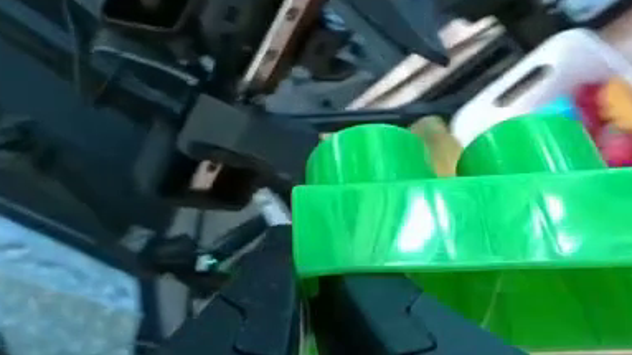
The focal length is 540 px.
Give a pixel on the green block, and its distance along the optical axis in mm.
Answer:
[314, 258], 86 mm

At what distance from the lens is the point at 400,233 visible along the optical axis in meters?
0.089

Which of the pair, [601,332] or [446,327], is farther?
[601,332]

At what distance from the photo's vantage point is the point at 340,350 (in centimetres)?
8.3

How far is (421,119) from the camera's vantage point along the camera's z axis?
1.998ft

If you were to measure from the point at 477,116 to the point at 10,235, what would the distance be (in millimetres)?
2641

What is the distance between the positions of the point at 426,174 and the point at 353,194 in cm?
2.0

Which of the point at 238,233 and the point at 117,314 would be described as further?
the point at 117,314

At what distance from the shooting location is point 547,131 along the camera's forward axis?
105 millimetres

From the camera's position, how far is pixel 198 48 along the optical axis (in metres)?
0.225

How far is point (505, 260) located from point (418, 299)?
20mm

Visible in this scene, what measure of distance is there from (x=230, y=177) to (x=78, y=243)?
9.643ft

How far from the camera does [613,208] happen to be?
9.2cm

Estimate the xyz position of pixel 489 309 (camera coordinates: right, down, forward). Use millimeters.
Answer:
(30, 23, 97)

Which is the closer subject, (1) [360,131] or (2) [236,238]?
(1) [360,131]

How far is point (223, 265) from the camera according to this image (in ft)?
2.889

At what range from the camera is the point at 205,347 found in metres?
0.060

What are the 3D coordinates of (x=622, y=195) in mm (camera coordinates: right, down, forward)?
(50, 3, 94)
